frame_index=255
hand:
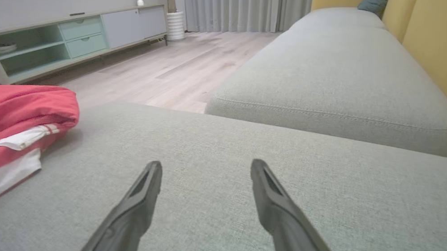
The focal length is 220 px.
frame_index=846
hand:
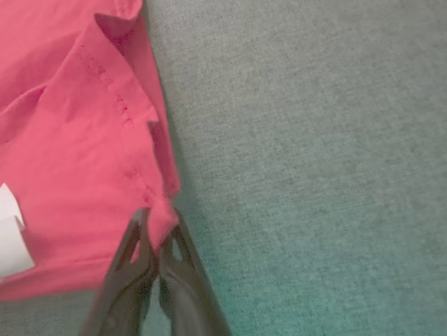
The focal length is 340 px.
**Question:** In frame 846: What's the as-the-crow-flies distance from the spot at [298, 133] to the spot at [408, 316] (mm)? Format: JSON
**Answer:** {"result_mm": 79}

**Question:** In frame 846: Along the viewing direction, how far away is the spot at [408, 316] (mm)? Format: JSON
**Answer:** {"result_mm": 124}

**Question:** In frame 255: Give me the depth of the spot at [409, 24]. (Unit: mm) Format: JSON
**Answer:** {"result_mm": 1173}

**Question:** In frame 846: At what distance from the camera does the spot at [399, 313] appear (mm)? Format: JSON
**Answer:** {"result_mm": 125}

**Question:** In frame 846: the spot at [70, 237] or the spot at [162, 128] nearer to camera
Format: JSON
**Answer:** {"result": "spot at [70, 237]"}

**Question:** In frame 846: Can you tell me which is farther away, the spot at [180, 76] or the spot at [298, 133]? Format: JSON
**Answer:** {"result": "spot at [180, 76]"}

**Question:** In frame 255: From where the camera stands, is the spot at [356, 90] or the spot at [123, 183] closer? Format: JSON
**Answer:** {"result": "spot at [123, 183]"}

